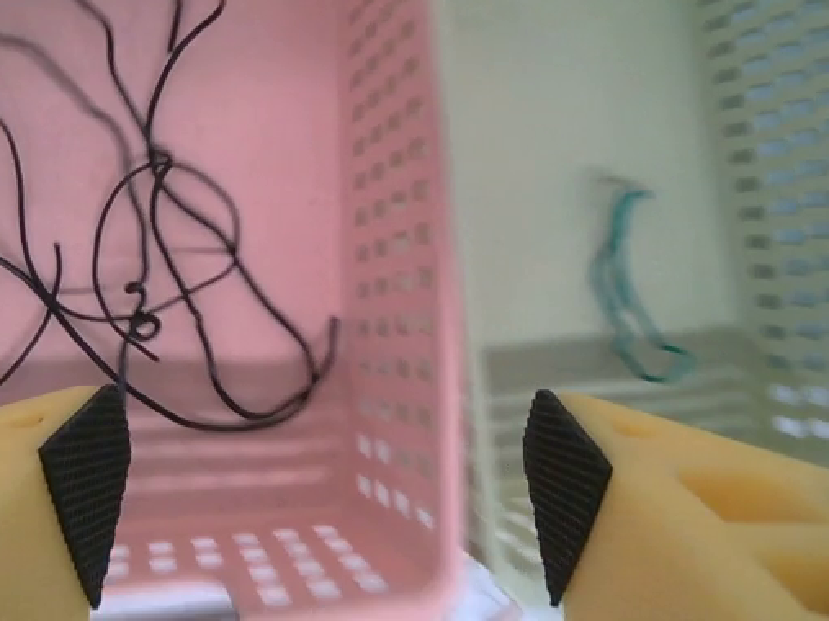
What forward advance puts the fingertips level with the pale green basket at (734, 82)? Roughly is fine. 26 centimeters
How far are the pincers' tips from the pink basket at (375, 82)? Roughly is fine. 18 centimeters
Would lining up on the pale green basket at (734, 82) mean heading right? yes
